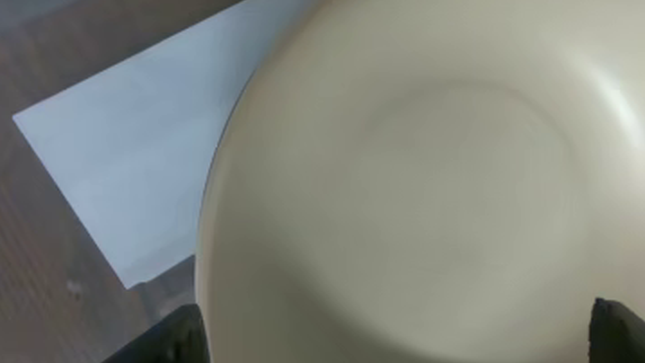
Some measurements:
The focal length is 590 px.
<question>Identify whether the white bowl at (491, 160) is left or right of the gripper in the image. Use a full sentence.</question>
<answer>To grasp the white bowl at (491, 160), the jaws have to slide right.</answer>
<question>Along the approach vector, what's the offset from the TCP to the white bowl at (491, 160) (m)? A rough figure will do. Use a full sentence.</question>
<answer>The white bowl at (491, 160) lies ahead of the gripper tips, along the gripper axis, by 0.12m.</answer>
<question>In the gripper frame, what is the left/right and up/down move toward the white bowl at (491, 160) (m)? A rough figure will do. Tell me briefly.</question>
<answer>Move the gripper 0.04m to the right and 0.03m down.</answer>
